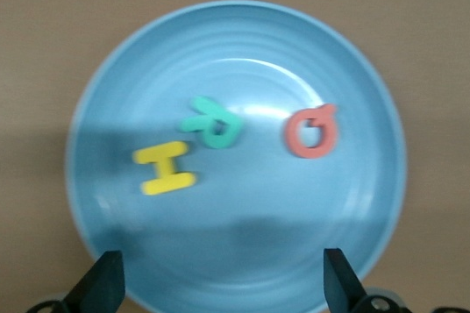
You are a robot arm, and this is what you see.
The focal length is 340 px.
* **fingertip-to-blue plate at pixel 222,242 lateral offset:** Left 0.4 cm
* **fingertips to the blue plate at pixel 222,242 along approach axis:** 5.4 cm
